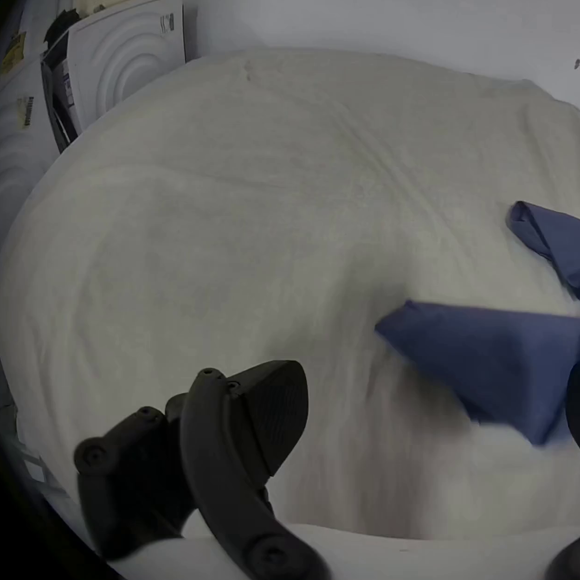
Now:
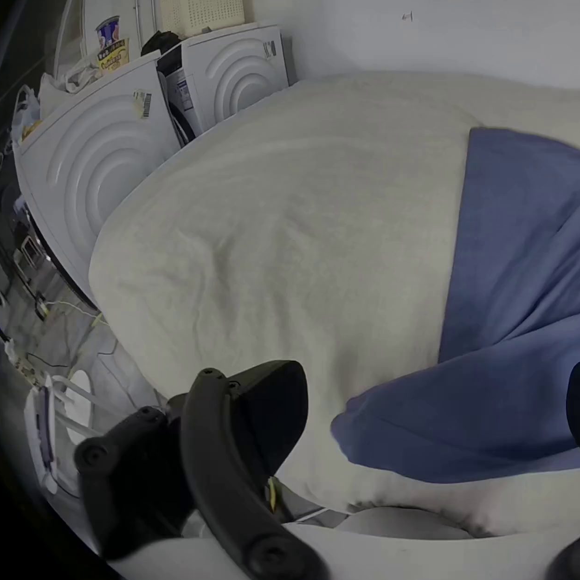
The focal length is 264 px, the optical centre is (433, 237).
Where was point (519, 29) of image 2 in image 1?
[452, 7]
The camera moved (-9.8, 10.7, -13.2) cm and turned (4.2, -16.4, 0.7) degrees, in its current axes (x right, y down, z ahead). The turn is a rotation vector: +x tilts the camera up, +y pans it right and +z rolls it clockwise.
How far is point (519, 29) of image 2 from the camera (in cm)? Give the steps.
In image 1: (452, 7)
Lens distortion: too large to triangulate
Estimated depth: about 82.1 cm
